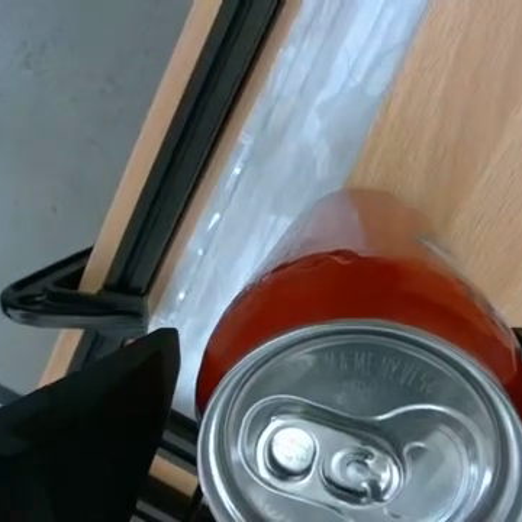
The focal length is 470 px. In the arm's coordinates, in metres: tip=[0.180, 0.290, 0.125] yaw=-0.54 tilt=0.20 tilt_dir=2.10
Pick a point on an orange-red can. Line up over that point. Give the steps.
Orange-red can: pixel (361, 313)
Where the gripper would land: (335, 347)
Gap right in the image ≈ 0.007 m
Gap up in the image ≈ 0.020 m
Image right, in the arm's axes = (cos(yaw), sin(yaw)) = (cos(-0.54), sin(-0.54)) = (0.858, -0.514)
Image up, in the arm's axes = (-sin(yaw), cos(yaw)) = (0.514, 0.858)
Move = gap right × image right + gap up × image up = 0.007 × (0.858, -0.514) + 0.020 × (0.514, 0.858) = (0.016, 0.014) m
Goal = tip + move = (0.180, 0.290) + (0.016, 0.014) = (0.196, 0.304) m
Distance to move = √(0.016² + 0.014²) = 0.021 m
Lined up before moving (within 0.02 m)? 0.021 ≥ 0.02, so no
